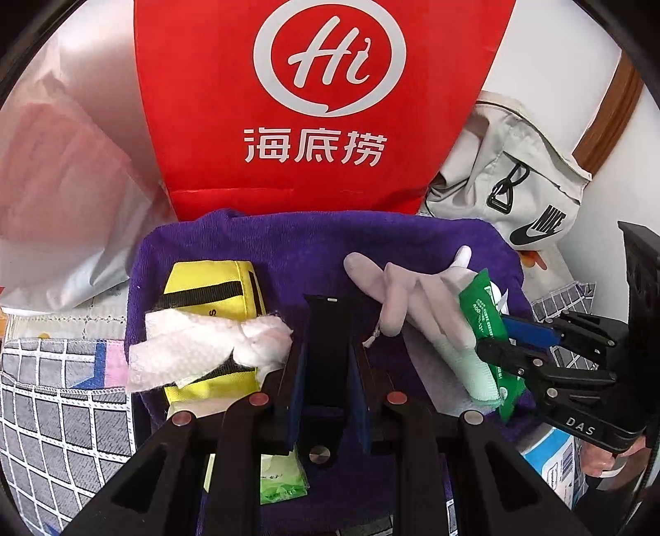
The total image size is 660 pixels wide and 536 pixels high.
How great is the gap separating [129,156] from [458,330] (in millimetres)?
273

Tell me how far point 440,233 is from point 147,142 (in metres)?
0.273

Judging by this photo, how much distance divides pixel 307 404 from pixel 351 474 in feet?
0.218

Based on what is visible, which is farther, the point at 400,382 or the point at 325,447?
the point at 400,382

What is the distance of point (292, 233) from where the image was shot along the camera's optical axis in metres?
0.185

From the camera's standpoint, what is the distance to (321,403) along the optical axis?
111 millimetres

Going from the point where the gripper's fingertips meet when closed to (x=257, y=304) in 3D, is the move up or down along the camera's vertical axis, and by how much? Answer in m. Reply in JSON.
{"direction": "up", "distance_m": 0.024}

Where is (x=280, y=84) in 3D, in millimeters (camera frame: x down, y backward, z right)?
(-113, -107, -25)

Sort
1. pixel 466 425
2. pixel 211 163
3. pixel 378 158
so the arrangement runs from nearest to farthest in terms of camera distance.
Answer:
pixel 466 425
pixel 211 163
pixel 378 158

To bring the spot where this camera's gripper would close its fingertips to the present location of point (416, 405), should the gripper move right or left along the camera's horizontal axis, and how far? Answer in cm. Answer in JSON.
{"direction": "right", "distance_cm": 3.0}

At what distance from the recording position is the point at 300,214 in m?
0.185

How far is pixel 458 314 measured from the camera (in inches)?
6.32

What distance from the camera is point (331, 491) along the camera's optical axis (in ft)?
0.375

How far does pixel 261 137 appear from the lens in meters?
0.137

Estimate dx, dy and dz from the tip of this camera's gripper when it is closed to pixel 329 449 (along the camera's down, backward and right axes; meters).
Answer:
(0.040, 0.032, 0.002)

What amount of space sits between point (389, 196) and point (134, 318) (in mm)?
212

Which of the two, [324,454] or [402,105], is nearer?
[324,454]

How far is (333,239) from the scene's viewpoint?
198 mm

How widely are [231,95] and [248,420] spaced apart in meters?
0.157

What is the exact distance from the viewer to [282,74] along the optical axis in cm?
10.1

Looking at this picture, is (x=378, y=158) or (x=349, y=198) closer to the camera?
(x=378, y=158)

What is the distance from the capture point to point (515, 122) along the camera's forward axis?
0.154 meters

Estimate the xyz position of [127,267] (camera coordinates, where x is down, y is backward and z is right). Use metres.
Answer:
(-0.015, -0.154, -0.155)

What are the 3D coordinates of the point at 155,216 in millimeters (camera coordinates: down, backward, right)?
(-60, -175, -145)

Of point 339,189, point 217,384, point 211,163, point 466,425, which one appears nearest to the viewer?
point 466,425

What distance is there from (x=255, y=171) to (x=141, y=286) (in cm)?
11.0

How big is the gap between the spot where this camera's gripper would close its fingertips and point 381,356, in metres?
0.057
